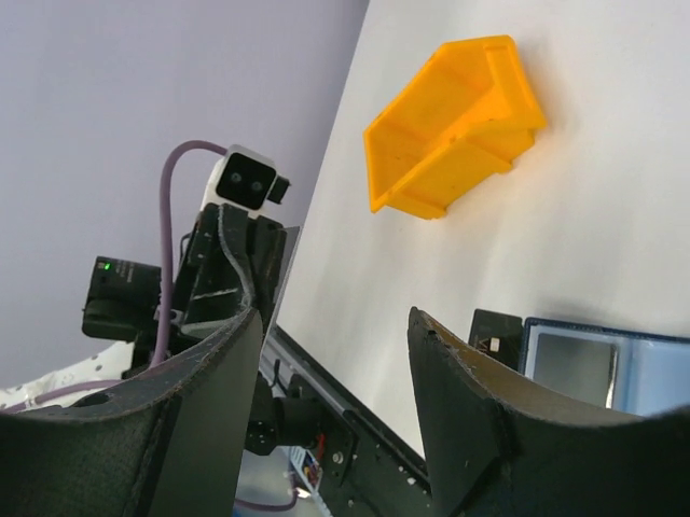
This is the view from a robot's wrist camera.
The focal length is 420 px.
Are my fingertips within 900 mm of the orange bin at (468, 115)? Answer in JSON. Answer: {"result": true}
